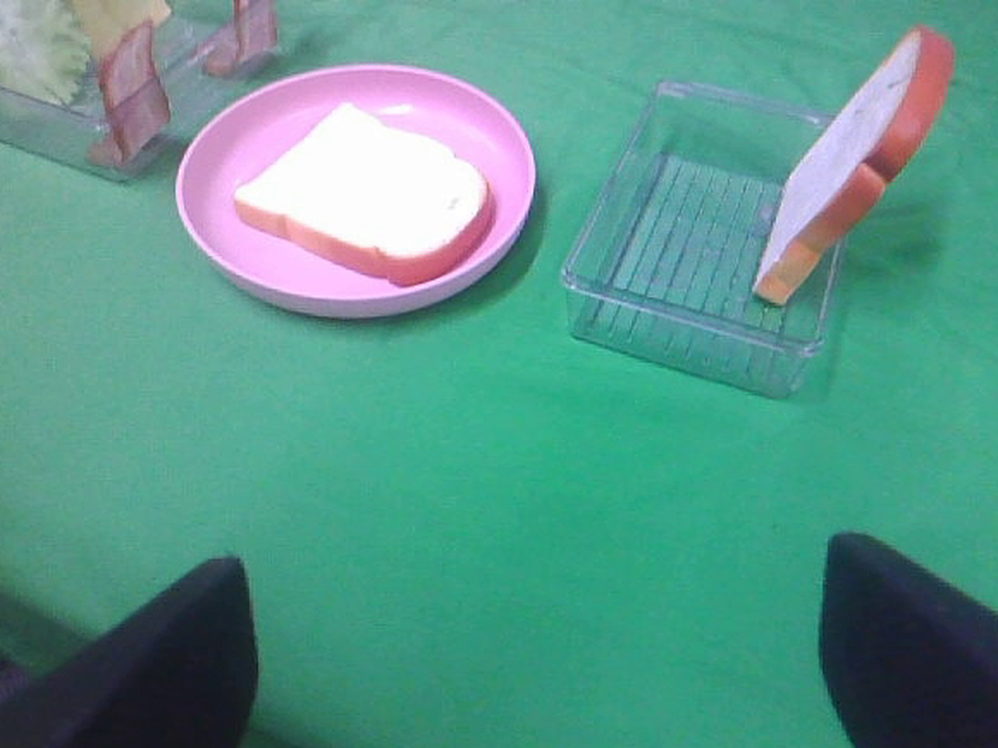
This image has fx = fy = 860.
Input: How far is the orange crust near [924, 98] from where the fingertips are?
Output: Close to 37.0 cm.
